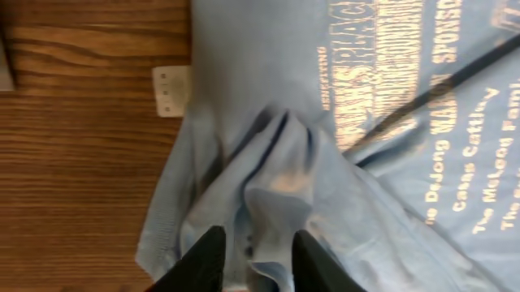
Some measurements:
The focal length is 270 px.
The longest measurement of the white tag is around 0.027 meters.
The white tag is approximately 0.019 meters in width.
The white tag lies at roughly 0.138 meters from the camera.
